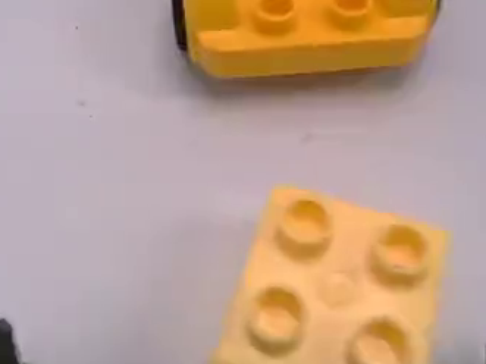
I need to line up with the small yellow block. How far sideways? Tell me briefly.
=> I'd say 0.9 cm right.
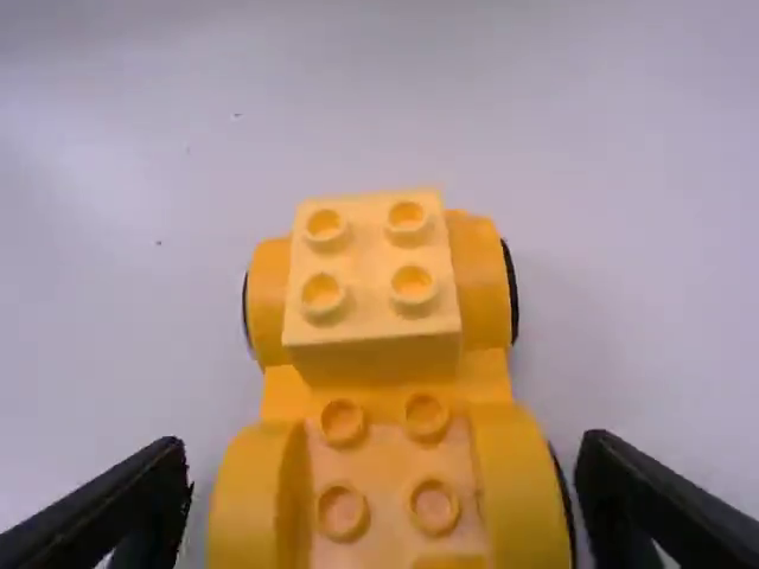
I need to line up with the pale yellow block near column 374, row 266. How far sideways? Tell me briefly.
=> I'd say 0.2 cm left.
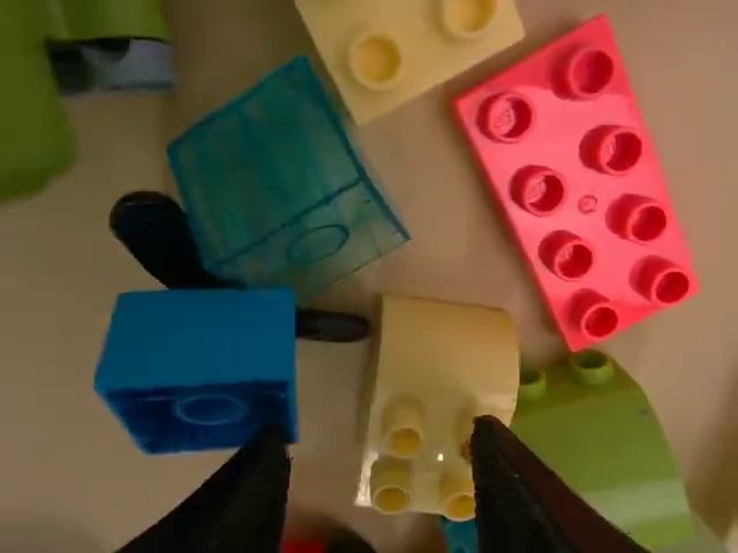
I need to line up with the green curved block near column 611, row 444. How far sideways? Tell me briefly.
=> I'd say 5.1 cm right.
